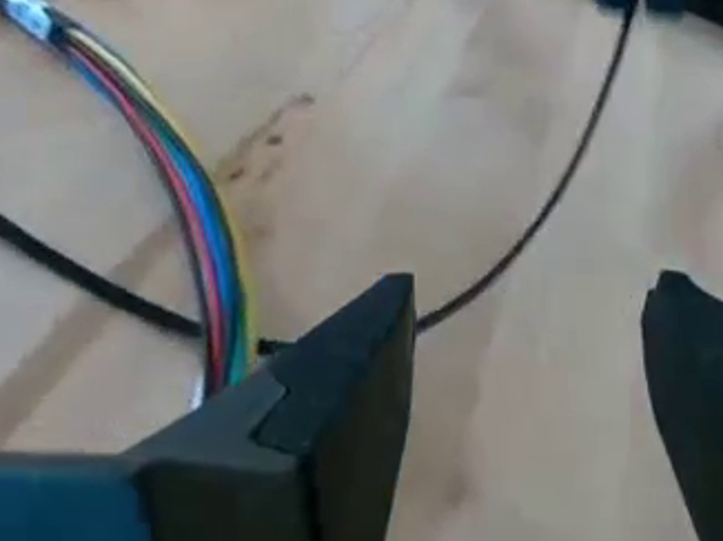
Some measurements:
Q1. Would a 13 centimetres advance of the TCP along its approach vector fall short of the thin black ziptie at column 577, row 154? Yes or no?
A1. Yes.

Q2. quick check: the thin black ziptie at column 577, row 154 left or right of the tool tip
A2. Right.

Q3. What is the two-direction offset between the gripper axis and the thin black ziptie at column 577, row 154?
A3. Right 3.7 centimetres, down 3.2 centimetres.

